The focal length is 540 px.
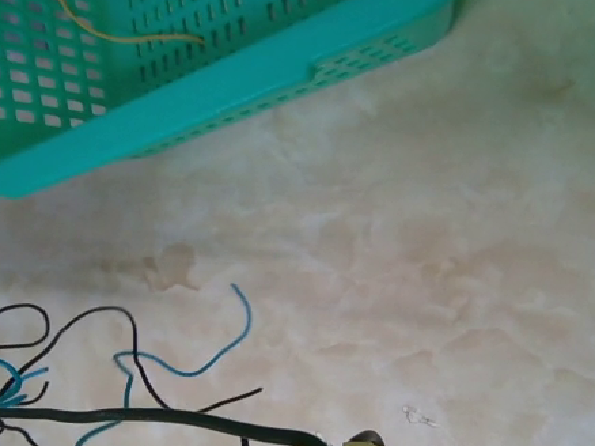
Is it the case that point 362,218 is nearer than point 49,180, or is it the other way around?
point 49,180

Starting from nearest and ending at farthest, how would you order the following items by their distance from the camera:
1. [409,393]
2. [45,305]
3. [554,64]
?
[554,64], [409,393], [45,305]

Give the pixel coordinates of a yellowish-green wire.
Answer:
(127,40)

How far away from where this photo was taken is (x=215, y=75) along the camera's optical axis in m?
0.168

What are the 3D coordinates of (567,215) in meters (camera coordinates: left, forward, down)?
(-0.110, 0.210, -0.003)

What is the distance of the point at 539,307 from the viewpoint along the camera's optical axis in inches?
8.38

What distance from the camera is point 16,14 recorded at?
296 mm

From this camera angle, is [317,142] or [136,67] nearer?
[317,142]

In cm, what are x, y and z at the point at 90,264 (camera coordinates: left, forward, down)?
(13.0, 34.5, 2.7)

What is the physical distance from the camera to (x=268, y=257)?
0.280 meters

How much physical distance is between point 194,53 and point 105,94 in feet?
0.195

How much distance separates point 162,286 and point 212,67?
177mm

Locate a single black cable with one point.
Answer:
[148,416]

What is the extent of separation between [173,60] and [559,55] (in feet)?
0.662

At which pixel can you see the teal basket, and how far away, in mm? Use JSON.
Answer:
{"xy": [177, 113], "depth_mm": 176}

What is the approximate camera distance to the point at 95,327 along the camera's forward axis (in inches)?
13.43

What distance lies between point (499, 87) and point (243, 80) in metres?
0.121

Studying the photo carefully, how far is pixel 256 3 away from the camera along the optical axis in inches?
11.26

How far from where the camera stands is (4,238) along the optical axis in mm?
389

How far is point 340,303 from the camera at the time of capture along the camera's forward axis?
0.847 feet
